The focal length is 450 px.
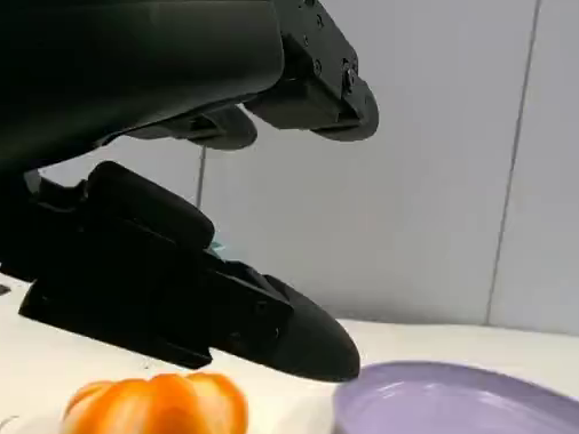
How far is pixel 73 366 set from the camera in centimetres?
36.3

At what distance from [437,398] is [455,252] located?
0.253 metres

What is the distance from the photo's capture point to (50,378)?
0.340 metres

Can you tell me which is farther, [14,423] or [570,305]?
[570,305]

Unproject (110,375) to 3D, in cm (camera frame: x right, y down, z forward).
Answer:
(-13.9, 12.4, 35.5)

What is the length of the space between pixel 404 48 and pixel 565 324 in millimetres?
417

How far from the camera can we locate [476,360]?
1.550ft

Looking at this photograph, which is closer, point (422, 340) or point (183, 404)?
point (183, 404)

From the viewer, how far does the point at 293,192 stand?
1.809 feet

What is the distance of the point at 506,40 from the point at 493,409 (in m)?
0.411

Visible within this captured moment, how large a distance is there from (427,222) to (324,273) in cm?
14.3

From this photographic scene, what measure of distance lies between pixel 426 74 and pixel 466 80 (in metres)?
0.049

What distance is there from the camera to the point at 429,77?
1.733 ft

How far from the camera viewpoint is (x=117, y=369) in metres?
0.367

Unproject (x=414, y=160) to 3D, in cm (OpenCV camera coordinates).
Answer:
(15.3, -7.0, 54.7)

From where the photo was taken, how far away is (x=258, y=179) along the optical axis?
0.548 meters

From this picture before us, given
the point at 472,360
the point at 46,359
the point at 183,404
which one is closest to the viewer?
the point at 183,404

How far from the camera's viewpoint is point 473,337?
54.6cm

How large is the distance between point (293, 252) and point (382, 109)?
0.207m

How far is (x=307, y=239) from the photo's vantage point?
0.563m

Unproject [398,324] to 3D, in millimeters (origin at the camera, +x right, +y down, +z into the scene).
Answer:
(136, 135, 567)

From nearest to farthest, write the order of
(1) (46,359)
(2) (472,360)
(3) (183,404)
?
1. (3) (183,404)
2. (1) (46,359)
3. (2) (472,360)
